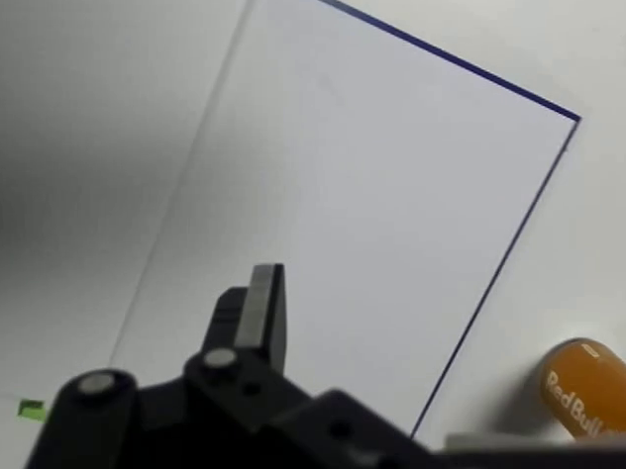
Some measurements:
Operator: Estimate the distance between the camera and the point at (608,467). [m]
Robot: around 0.087 metres
Operator: Estimate the distance between the camera and the point at (254,128). [m]
Robot: around 0.342 metres
Operator: Estimate the distance between the camera and the point at (551,327). [m]
Robot: around 0.436 metres
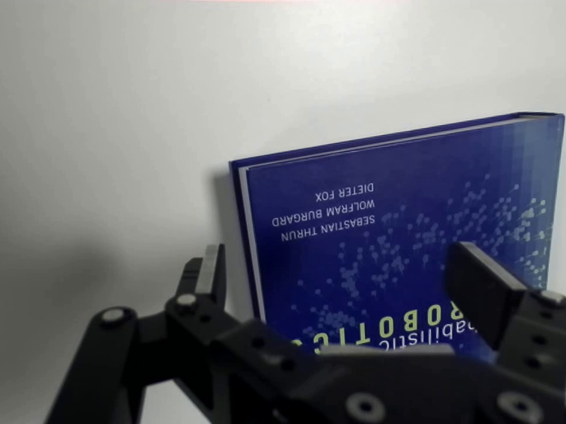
Operator: Estimate the distance between the camera and the point at (287,277). [m]
Robot: around 0.239 metres
Operator: Estimate the distance between the camera and the point at (13,72). [m]
Robot: around 0.203 metres
Operator: Estimate the distance between the camera and the point at (171,90). [m]
Robot: around 0.228 metres
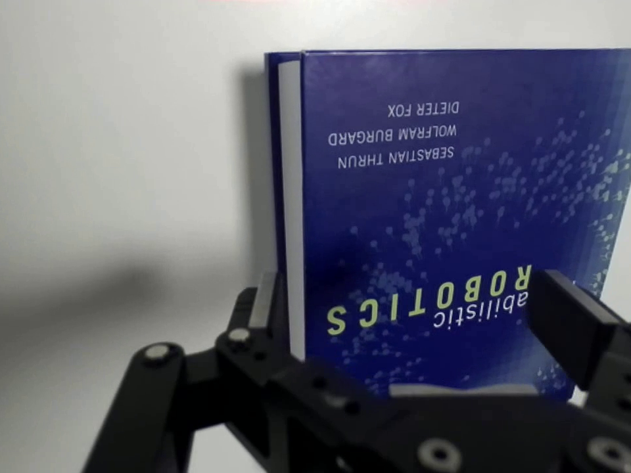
Operator: Estimate the distance between the camera and the point at (37,27). [m]
Robot: around 0.163 metres
Operator: Estimate the distance between the camera and the point at (204,175). [m]
Robot: around 0.203 metres
Operator: Estimate the distance between the camera and the point at (204,246). [m]
Robot: around 0.214 metres
